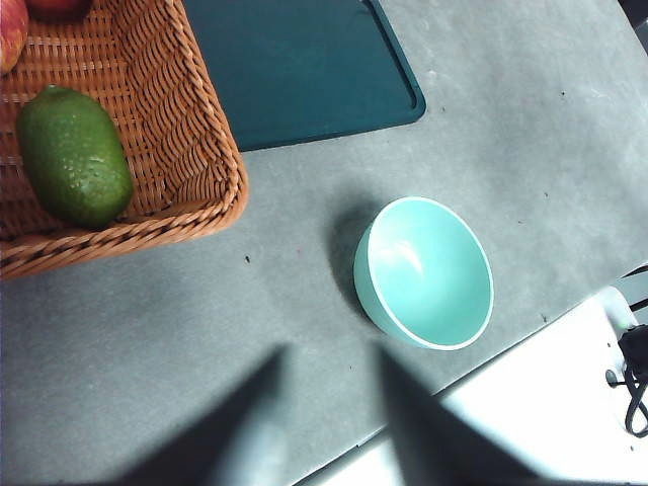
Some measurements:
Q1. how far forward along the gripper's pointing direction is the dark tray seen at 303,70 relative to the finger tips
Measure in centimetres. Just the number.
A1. 34

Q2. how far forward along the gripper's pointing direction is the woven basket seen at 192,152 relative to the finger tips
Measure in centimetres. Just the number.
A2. 20

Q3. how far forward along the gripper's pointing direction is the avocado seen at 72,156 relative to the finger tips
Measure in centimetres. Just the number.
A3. 14

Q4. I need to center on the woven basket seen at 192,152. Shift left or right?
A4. left

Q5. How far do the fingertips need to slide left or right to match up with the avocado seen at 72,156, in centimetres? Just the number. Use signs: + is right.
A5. -14

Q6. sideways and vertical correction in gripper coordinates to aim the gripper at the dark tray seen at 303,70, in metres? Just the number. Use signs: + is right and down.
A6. [-0.03, -0.07]

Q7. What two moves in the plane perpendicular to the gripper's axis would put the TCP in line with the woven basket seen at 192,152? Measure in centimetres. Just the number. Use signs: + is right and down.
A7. [-9, -2]

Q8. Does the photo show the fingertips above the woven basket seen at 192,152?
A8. no

